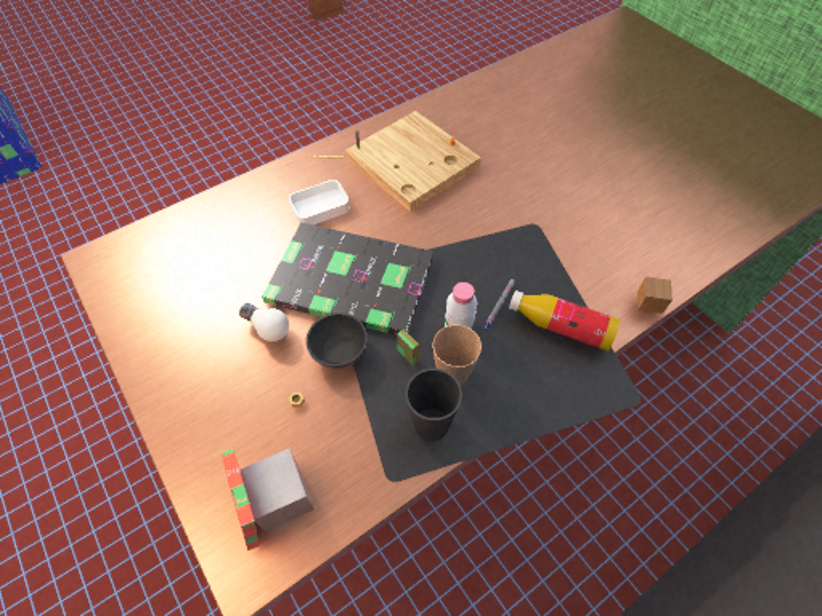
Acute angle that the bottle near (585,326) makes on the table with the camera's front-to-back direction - 66 deg
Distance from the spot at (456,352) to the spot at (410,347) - 7.5 cm
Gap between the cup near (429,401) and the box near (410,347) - 6.6 cm
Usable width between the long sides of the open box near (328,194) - 6.4 cm
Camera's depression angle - 57 deg
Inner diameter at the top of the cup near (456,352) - 6.4 cm
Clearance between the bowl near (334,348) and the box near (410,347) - 4.4 cm
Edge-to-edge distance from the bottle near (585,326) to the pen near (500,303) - 1.4 cm
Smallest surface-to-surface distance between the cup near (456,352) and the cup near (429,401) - 2.1 cm
